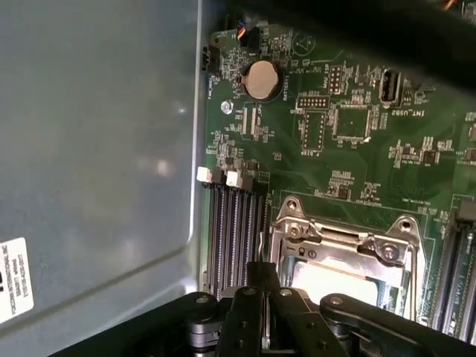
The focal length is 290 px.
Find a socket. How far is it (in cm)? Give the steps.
Location: (338, 256)
Edges: (270, 243), (424, 269)
Size in the image = sqrt((424 - 270)^2 + (269 - 243)^2) = 156 px
Actual size ≈ 7.5 cm
Distance from the camera = focal length * actual size / size in the image = 290 * 7.5 / 156 = 13.9 cm
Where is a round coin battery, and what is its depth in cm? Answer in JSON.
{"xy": [262, 79], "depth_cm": 15.6}
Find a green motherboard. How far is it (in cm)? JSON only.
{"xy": [357, 159], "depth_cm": 14.2}
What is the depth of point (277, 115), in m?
0.161
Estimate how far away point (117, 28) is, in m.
0.127
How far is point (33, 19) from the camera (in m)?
0.099
